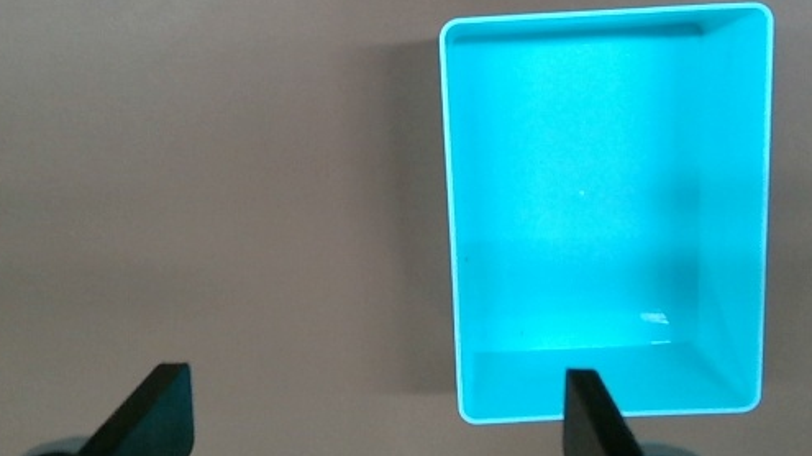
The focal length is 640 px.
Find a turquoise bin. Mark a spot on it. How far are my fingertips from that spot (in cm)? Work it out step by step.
Where the fingertips would meet: pixel (383, 381), depth ≈ 16.4 cm
Turquoise bin: pixel (609, 132), depth ≈ 57.0 cm
Ahead = object depth − fingertip depth = 57.0 − 16.4 = 40.6 cm
Right of the fingertips ≈ 17.6 cm
Down from the fingertips ≈ -7.6 cm
Straight-line distance = √(ahead² + right² + down²) = √(40.6² + 17.6² + (-7.6)²) = 44.9 cm
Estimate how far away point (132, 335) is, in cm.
61.1
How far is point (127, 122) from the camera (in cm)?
57.8
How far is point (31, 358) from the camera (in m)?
0.62
